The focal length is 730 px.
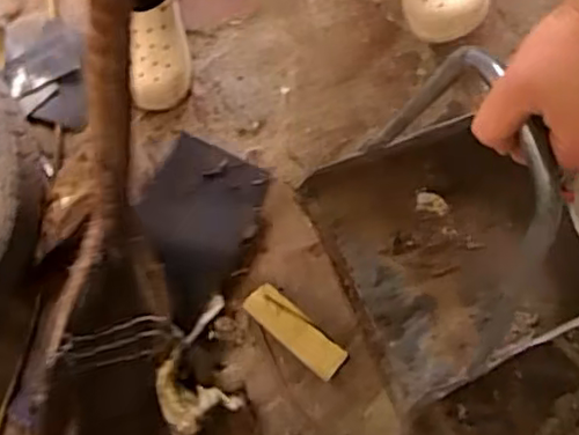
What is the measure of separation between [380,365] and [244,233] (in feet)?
0.75

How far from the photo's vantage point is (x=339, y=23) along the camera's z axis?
0.98 meters

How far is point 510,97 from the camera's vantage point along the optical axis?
15.22 inches

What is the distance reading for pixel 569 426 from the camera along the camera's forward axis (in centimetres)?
86.0

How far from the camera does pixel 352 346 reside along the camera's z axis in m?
0.89

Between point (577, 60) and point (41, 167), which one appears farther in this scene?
point (41, 167)

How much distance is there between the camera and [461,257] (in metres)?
0.90

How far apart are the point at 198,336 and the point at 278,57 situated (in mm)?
380

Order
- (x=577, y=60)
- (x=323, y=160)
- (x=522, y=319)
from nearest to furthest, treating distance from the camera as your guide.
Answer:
(x=577, y=60), (x=522, y=319), (x=323, y=160)

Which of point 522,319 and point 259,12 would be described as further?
point 259,12

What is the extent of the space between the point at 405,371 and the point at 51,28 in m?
0.64

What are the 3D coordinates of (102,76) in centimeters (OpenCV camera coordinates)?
(-17.2, -13.0, 66.9)

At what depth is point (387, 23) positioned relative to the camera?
0.99m

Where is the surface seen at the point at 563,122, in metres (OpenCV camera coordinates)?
(0.141, -0.049, 0.372)

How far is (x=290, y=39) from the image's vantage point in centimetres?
98.0

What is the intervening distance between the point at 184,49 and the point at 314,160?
0.751 ft

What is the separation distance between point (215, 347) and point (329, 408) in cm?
15.3

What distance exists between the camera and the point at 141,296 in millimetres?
868

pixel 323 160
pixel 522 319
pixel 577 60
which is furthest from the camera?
pixel 323 160

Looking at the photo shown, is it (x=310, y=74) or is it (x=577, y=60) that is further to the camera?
(x=310, y=74)

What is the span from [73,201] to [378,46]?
1.464ft

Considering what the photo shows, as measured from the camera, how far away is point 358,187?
93.1 cm

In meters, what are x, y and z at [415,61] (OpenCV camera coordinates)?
(0.169, -0.210, 0.974)
